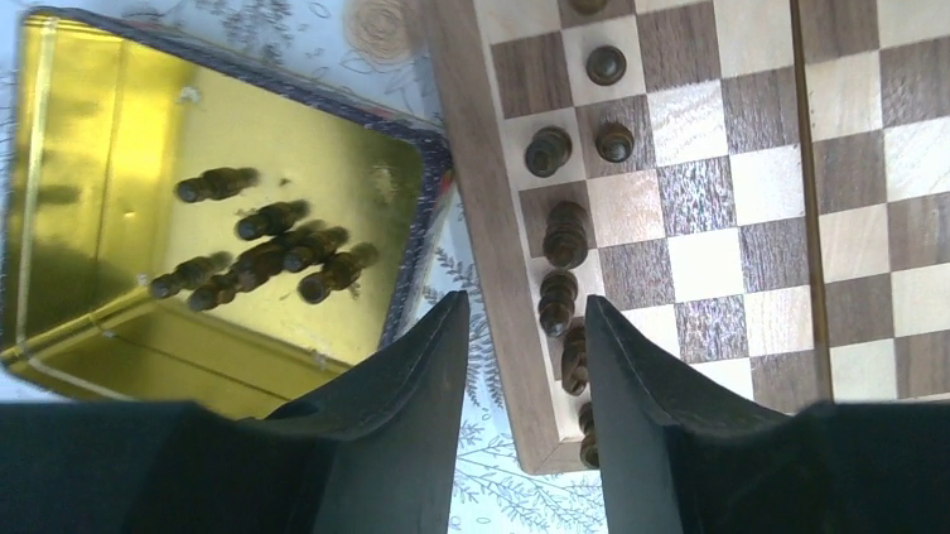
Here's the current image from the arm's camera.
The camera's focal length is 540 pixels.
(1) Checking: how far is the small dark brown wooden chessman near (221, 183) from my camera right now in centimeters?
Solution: 25.7
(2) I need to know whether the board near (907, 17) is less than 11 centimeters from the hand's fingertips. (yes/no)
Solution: No.
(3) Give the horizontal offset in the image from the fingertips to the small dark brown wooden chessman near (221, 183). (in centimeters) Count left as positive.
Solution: 14.9
